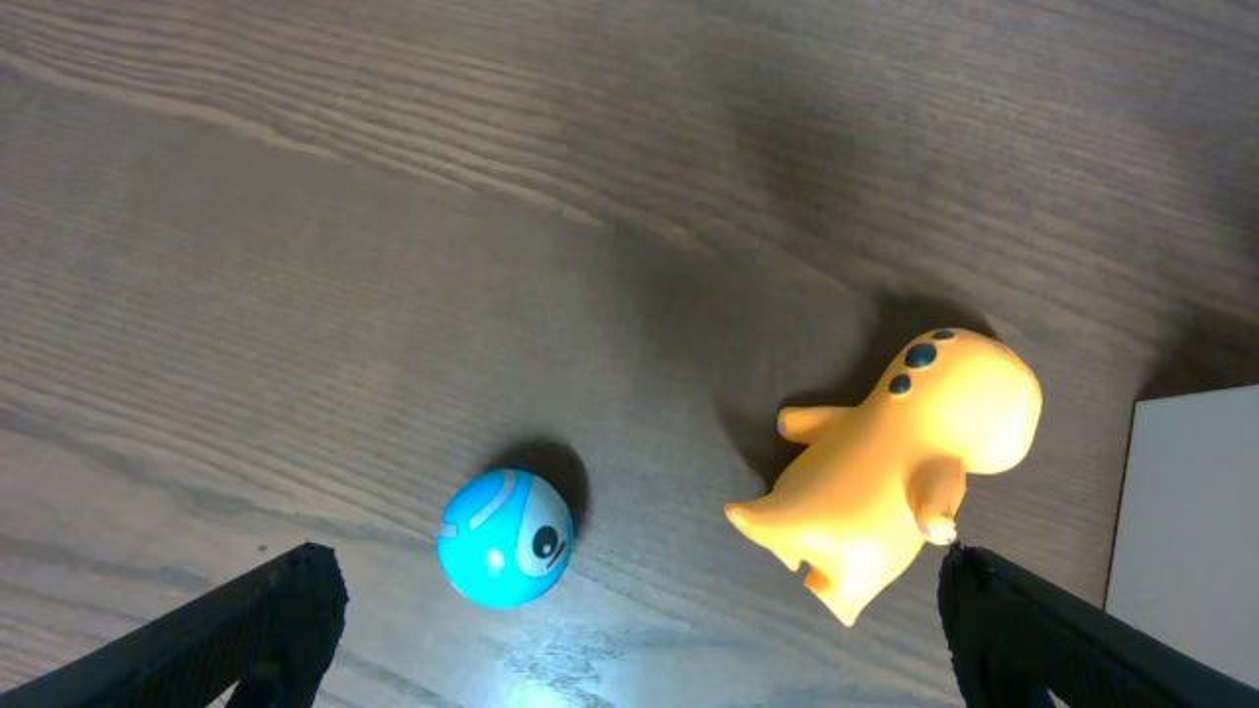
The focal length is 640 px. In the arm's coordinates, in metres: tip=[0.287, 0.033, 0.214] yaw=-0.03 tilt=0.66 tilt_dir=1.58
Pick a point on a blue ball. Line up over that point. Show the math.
Blue ball: pixel (504, 537)
Spot straight below the gripper: (641, 516)
Offset right in the image: about -0.055 m
Offset up in the image: about -0.007 m
Image right, in the arm's axes = (cos(yaw), sin(yaw)) = (cos(-0.03), sin(-0.03)) = (1.000, -0.030)
Image up, in the arm's axes = (-sin(yaw), cos(yaw)) = (0.030, 1.000)
Move = offset right * image right + offset up * image up = -0.055 * (1.000, -0.030) + (-0.007) * (0.030, 1.000) = (-0.055, -0.005) m
New position = tip + move = (0.287, 0.033) + (-0.055, -0.005) = (0.232, 0.028) m
Distance to move = sqrt((-0.055)^2 + (-0.005)^2) = 0.055 m
Already lined up (within 0.02 m)? 0.055 >= 0.02, so no
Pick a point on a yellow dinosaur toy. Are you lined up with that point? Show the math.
Yellow dinosaur toy: pixel (862, 500)
Spot straight below the gripper: (641, 516)
Offset right in the image: about 0.090 m
Offset up in the image: about 0.011 m
Image right, in the arm's axes = (cos(yaw), sin(yaw)) = (cos(-0.03), sin(-0.03)) = (1.000, -0.030)
Image up, in the arm's axes = (-sin(yaw), cos(yaw)) = (0.030, 1.000)
Move = offset right * image right + offset up * image up = 0.090 * (1.000, -0.030) + 0.011 * (0.030, 1.000) = (0.090, 0.008) m
New position = tip + move = (0.287, 0.033) + (0.090, 0.008) = (0.377, 0.041) m
Distance to move = sqrt(0.090^2 + 0.008^2) = 0.090 m
Lined up (within 0.02 m)? 0.090 >= 0.02, so no
